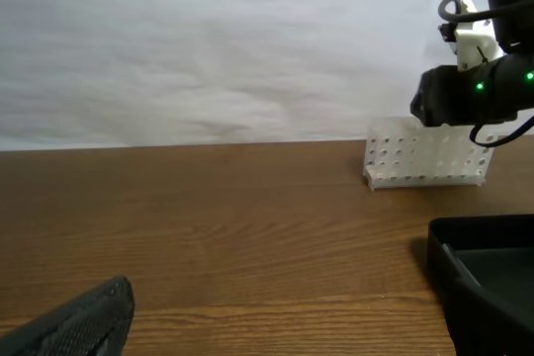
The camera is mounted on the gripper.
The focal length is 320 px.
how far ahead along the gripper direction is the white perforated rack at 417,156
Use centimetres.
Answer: 36.7
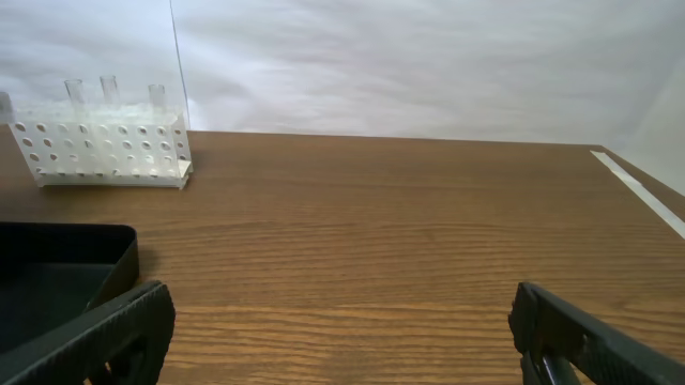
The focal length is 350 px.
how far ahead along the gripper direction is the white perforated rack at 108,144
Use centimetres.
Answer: 29.8
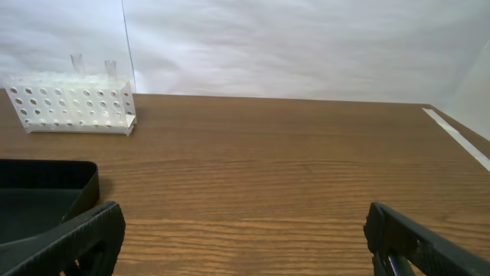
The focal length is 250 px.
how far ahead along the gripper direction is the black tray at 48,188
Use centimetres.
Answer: 15.0
